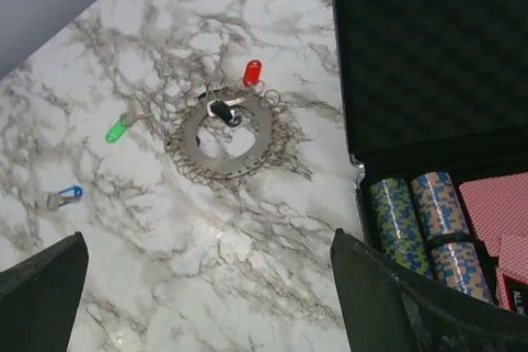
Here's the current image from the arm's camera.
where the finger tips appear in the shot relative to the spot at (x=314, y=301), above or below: Above
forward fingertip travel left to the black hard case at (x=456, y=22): 268mm
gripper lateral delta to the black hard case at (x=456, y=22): Right 209mm
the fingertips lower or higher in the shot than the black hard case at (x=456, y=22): Lower
